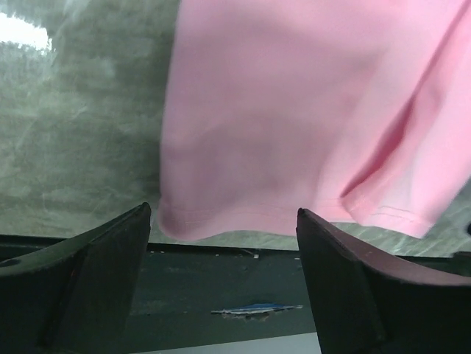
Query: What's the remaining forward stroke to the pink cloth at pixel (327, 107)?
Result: The pink cloth: 59mm.
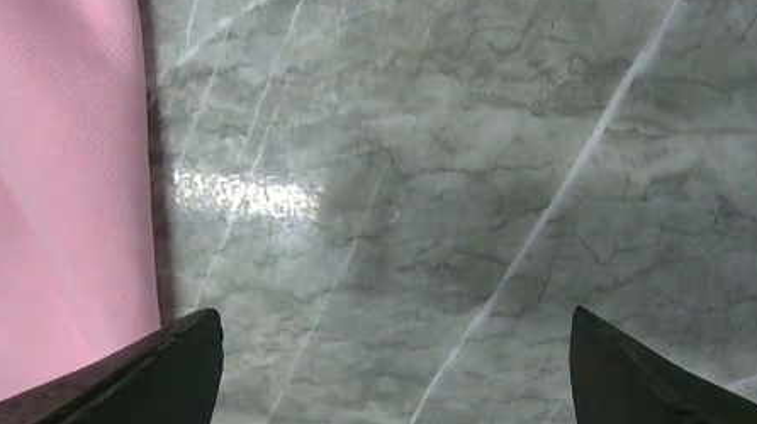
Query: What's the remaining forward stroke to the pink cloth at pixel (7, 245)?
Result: The pink cloth: 46mm.
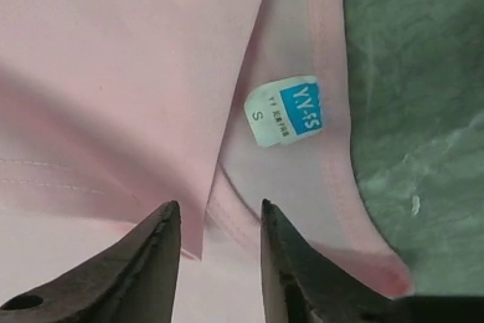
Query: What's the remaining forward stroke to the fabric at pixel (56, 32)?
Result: The fabric: 72mm.
